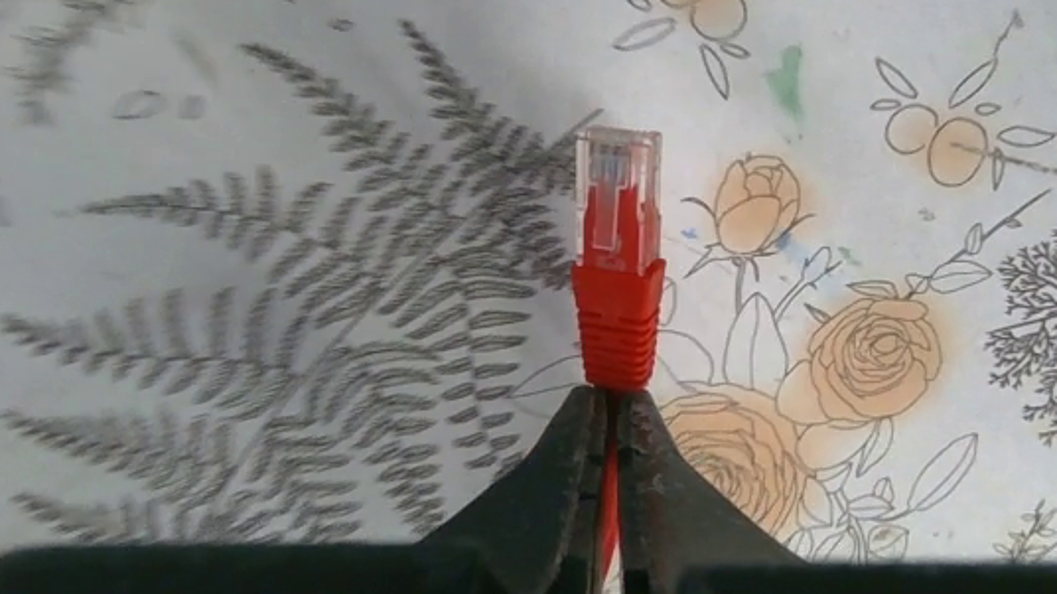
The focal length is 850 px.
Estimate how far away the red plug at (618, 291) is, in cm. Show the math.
Real span ≈ 4.2 cm
Edges: (618, 131), (618, 389)
Apparent span = 389 − 131 = 258 px
Depth = focal length × real span ÷ apparent span = 850 × 4.2 ÷ 258 = 13.8 cm
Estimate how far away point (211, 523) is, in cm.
17.3
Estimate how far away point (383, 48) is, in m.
0.150
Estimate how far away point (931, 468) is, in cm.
17.6
